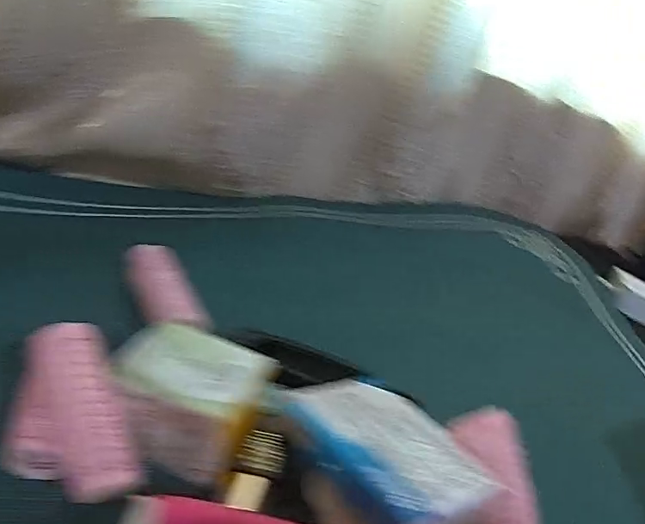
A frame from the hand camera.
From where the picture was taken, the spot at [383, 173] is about 49.4 cm away.
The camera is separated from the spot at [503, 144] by 53.2 cm.
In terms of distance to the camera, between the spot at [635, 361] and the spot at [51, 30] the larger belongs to the spot at [635, 361].
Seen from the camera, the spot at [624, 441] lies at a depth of 30.4 cm.
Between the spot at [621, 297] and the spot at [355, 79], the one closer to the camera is the spot at [355, 79].
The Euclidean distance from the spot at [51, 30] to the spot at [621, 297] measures 55.3 cm.
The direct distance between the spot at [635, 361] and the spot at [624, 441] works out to 12.6 cm.
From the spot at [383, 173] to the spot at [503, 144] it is 14.6 cm.
